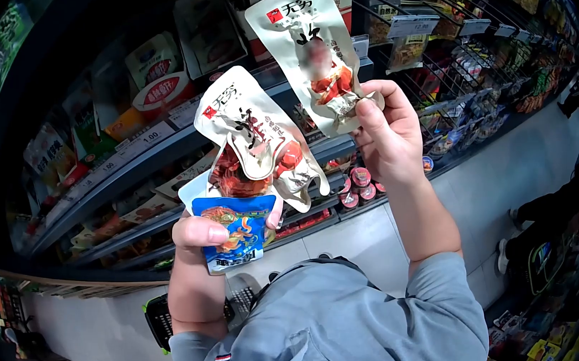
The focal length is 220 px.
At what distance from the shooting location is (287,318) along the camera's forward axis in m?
0.29

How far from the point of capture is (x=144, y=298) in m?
1.19

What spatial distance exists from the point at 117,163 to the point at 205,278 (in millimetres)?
222

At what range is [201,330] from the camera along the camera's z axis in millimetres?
262

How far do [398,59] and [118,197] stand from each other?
32.01 inches

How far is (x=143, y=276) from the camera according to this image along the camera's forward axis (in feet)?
3.41

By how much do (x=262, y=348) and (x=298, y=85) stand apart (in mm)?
307

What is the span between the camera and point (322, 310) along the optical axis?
27.5cm

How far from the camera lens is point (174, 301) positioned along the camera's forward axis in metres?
0.27

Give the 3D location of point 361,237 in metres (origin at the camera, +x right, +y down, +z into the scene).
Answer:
(0.442, 0.351, 1.270)

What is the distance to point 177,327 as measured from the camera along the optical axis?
0.27 meters

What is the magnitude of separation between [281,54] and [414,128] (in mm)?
152

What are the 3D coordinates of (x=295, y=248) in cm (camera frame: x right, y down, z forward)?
(4.1, 44.4, 137.8)

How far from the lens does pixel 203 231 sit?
163mm

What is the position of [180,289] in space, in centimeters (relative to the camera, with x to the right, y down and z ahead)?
(-15.8, 15.6, 25.9)

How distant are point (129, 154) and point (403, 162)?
35.9 cm

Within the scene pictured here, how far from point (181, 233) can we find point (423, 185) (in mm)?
258

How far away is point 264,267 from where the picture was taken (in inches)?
55.66
